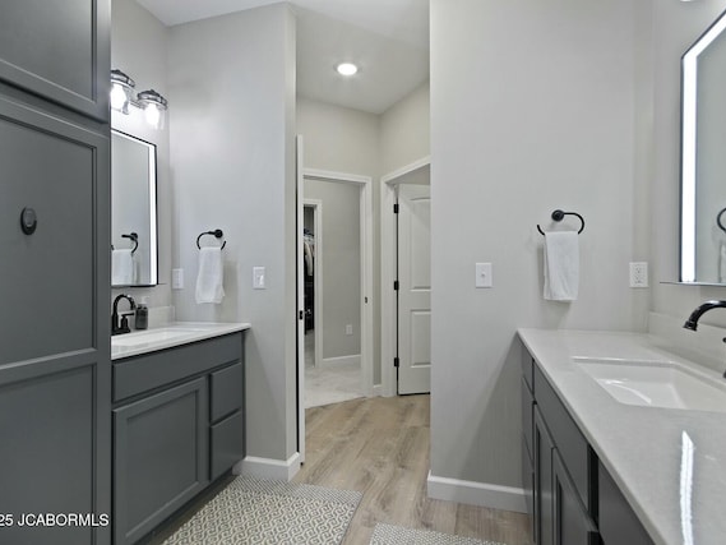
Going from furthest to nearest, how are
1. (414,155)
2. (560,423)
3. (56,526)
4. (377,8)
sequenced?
1. (414,155)
2. (377,8)
3. (56,526)
4. (560,423)

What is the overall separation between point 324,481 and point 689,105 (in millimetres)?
2464

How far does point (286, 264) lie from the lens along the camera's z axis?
227 cm

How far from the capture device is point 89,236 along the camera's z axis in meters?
1.28

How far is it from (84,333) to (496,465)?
1884 millimetres

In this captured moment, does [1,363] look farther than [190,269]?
No

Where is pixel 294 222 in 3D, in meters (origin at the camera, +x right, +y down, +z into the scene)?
(-0.42, -0.30, 2.37)

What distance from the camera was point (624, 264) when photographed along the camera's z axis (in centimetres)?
180

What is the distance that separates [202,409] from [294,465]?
0.69m

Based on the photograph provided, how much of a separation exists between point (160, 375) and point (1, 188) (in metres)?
0.91

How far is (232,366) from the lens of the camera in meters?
2.17

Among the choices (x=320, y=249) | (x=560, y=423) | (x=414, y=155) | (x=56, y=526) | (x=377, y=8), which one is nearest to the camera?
(x=560, y=423)

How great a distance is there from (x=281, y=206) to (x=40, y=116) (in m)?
1.21

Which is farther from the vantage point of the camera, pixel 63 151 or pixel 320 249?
pixel 320 249

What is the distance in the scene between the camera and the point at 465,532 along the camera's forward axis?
5.71ft

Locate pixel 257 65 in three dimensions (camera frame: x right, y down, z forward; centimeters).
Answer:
(-63, -123, 231)

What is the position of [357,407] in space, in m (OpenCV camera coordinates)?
(-0.04, 1.20, 3.42)

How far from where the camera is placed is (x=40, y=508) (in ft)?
3.75

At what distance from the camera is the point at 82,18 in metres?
1.26

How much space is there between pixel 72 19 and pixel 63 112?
0.30 m

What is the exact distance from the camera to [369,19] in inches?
95.4

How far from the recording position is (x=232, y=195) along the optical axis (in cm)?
234
